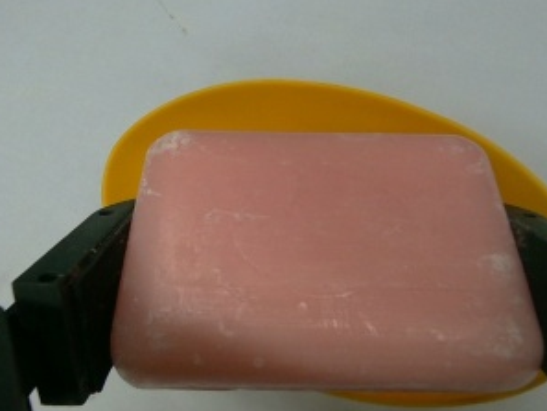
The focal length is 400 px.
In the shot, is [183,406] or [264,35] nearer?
[183,406]

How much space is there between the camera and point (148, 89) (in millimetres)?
198

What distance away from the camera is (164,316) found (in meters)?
0.07

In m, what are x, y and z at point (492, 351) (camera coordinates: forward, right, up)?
(0.065, 0.036, -0.024)

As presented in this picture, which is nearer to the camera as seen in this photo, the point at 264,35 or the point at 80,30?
the point at 264,35

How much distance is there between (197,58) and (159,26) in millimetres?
33

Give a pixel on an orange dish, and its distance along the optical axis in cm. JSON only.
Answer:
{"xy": [330, 104], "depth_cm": 11.4}

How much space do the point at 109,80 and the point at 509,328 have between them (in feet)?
0.67

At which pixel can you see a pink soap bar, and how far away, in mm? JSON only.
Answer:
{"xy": [321, 262], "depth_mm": 71}

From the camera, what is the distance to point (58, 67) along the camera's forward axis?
0.22m

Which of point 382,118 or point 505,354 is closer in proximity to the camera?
point 505,354

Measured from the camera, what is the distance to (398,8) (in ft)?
0.60

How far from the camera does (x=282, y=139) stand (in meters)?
0.08

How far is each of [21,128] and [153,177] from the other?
17.2cm

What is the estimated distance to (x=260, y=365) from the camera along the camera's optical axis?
6.4 cm

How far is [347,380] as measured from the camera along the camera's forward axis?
0.211ft

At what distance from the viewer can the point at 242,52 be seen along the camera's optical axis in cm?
19.4

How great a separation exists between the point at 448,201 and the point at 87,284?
0.221 feet

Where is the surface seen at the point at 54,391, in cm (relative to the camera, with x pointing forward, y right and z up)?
(6.8, -3.7, -3.2)
